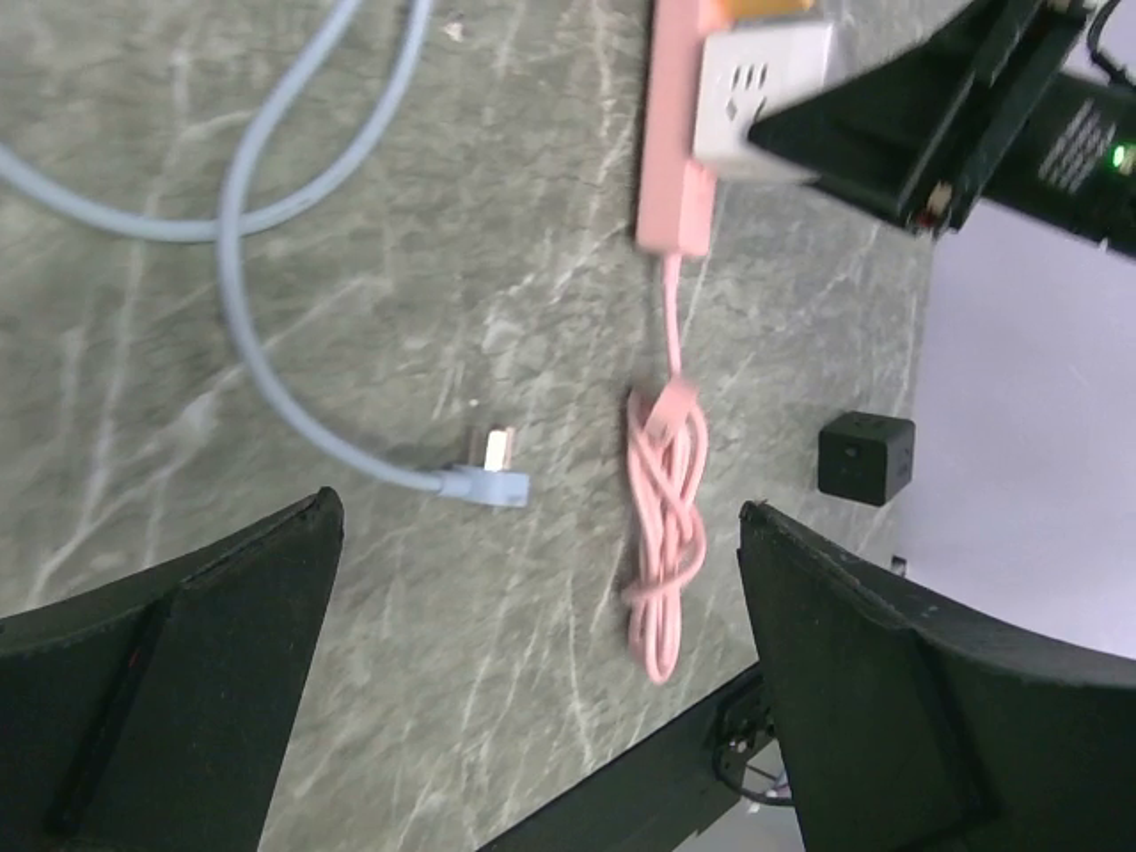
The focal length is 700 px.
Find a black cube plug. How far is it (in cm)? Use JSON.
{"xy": [865, 465], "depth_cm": 57.0}
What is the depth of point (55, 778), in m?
0.068
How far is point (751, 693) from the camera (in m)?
0.572
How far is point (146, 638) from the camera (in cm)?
8.2
